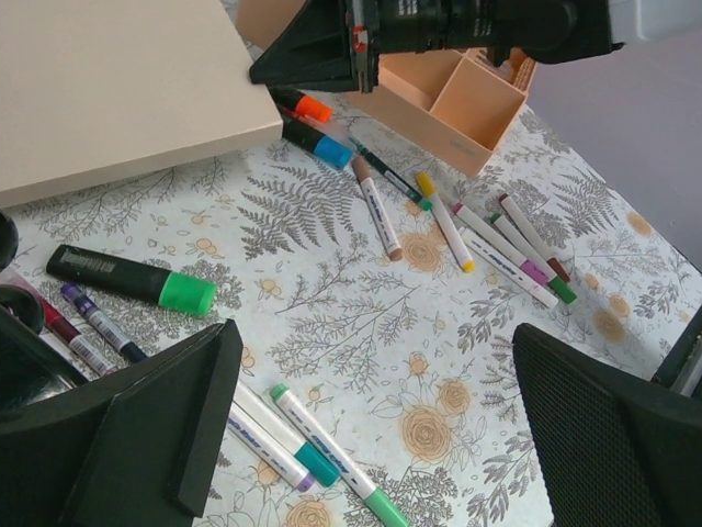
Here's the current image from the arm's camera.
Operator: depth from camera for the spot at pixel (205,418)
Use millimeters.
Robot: 121
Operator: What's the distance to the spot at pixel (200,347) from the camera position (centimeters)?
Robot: 12.0
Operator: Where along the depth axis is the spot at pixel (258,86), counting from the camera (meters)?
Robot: 0.372
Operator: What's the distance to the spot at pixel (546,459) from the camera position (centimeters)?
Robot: 11.4
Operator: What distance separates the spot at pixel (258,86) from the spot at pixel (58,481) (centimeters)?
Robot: 34.8
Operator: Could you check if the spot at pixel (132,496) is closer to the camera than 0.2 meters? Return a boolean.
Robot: True
